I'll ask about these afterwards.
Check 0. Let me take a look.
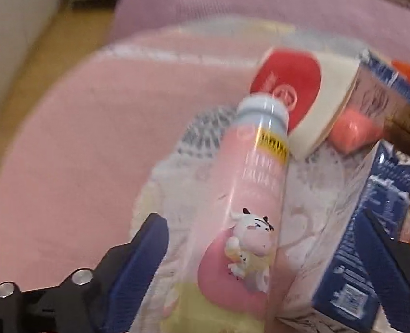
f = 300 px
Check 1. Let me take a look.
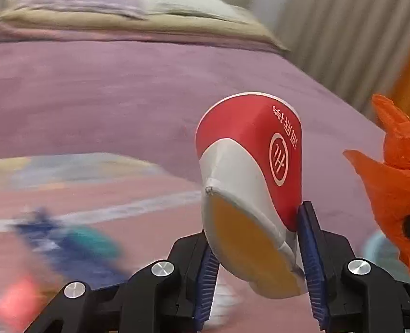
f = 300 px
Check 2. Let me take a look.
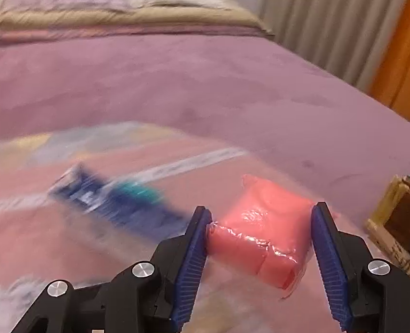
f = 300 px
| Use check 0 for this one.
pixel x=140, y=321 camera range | 0.148 m. |
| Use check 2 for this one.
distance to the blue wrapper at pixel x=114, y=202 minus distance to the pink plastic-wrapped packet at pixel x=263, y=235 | 0.105 m. |
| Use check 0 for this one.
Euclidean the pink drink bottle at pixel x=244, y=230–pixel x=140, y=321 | 0.081 m. |
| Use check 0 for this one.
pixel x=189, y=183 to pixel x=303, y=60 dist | 0.128 m. |
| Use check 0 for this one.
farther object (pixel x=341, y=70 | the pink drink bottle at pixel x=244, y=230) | Pixel x=341, y=70. |
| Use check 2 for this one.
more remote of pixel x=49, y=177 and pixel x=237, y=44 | Pixel x=237, y=44. |
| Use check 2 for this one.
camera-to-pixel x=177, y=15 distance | 1.466 m. |
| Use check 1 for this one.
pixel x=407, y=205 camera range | 0.138 m. |
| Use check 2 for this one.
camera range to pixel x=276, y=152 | 0.732 m. |
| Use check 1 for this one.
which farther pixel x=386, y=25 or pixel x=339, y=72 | Pixel x=339, y=72. |
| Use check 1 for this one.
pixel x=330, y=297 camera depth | 0.075 m. |
